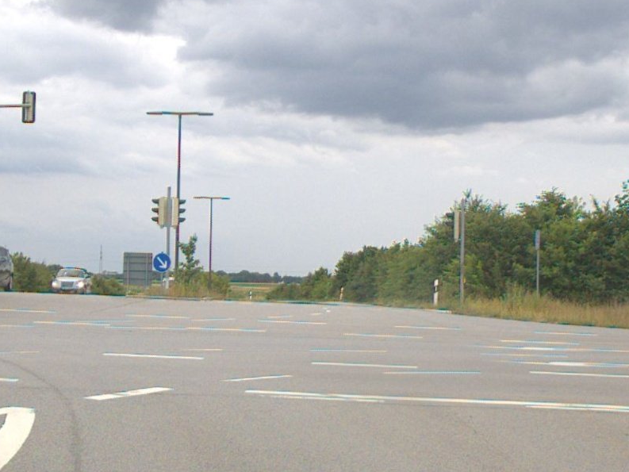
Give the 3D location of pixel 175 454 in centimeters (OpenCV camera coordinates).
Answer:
(-105, 157, 962)

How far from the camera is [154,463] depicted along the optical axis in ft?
30.1

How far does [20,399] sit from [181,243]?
35439 millimetres

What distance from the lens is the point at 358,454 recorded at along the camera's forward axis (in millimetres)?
10107

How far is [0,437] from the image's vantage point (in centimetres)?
1002

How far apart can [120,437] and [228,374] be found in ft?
18.2

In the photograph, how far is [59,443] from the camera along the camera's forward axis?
9952mm

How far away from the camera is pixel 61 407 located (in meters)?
12.0

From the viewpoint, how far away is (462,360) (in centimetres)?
1908

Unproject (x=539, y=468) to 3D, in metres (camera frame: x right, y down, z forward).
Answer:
(1.68, 1.66, 9.64)

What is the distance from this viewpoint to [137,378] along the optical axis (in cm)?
1474

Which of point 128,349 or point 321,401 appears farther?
point 128,349

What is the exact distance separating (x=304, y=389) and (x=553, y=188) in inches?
1509

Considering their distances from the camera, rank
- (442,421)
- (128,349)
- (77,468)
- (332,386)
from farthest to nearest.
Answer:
(128,349)
(332,386)
(442,421)
(77,468)

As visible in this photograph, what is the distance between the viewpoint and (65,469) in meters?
8.79

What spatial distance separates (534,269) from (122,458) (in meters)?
39.7

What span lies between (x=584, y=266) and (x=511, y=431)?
37.0 m

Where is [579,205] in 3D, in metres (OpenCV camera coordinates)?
(9.97, -1.10, 48.78)

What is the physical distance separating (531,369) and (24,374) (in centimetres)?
722

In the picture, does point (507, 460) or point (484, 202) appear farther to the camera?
point (484, 202)

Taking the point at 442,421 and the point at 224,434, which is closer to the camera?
the point at 224,434

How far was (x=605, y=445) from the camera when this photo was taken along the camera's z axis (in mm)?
10920

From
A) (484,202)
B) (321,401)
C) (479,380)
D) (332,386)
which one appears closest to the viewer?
(321,401)
